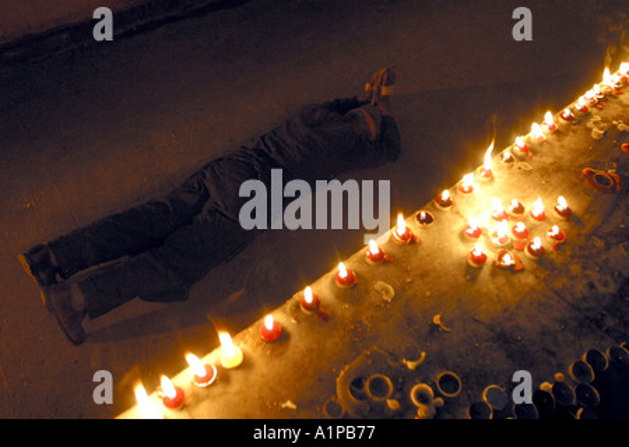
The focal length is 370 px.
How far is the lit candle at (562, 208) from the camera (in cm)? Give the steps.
Edge pixels: (557, 197), (568, 218)
Real span ≈ 20.9 cm
Apparent span = √((568 - 557)² + (218 - 197)²) = 24 px
Distance = focal length × real span / apparent span = 370 × 20.9 / 24 = 322.2 cm
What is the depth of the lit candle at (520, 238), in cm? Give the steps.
Edge pixels: (519, 221), (522, 250)
Real span ≈ 24.3 cm
Apparent span = √((522 - 519)² + (250 - 221)²) = 29 px
Distance = focal length × real span / apparent span = 370 × 24.3 / 29 = 310.0 cm
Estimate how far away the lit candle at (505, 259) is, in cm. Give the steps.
Edge pixels: (495, 260), (515, 260)
Real span ≈ 15.6 cm
Apparent span = 515 - 495 = 20 px
Distance = focal length × real span / apparent span = 370 × 15.6 / 20 = 288.6 cm
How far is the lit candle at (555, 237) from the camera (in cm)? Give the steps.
Edge pixels: (550, 247), (564, 232)
Real span ≈ 17.0 cm
Apparent span = √((564 - 550)² + (247 - 232)²) = 21 px
Distance = focal length × real span / apparent span = 370 × 17.0 / 21 = 299.5 cm
